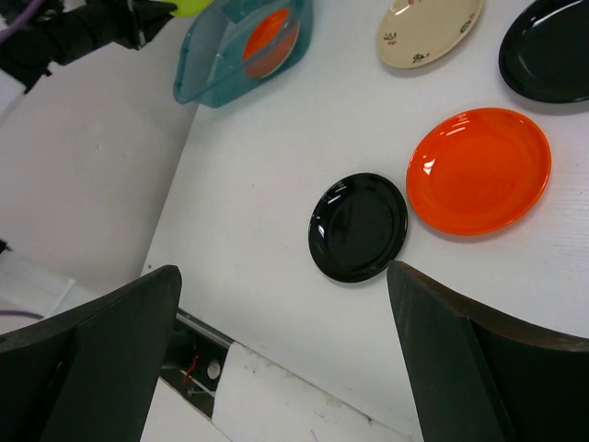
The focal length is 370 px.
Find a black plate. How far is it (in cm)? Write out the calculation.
Pixel: (359, 220)
Endpoints: (318, 267), (397, 188)
Apparent size = √((397 - 318)² + (267 - 188)²) = 112 px
Actual size ≈ 14.9 cm
Depth = focal length × actual size / apparent size = 370 × 14.9 / 112 = 49.2 cm
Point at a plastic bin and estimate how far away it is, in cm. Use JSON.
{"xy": [209, 50], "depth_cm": 88.5}
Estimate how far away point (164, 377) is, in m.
0.682
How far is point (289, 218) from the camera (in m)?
0.586
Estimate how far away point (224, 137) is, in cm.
78.0
